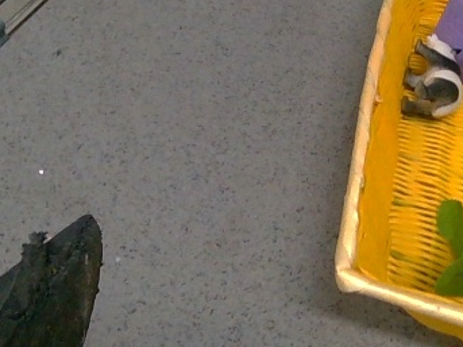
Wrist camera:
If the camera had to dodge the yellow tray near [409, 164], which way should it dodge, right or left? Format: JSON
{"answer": "left"}
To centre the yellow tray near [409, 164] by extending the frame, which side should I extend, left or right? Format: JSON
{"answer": "right"}
